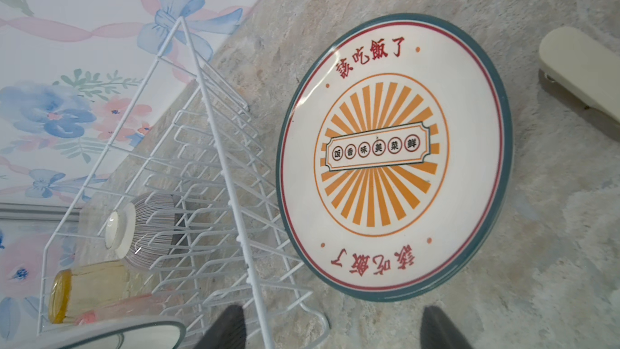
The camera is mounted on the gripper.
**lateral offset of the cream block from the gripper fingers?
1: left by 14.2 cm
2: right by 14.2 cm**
2

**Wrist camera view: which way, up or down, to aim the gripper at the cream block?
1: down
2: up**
2

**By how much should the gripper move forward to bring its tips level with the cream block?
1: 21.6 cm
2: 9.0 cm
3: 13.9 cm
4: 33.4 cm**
2

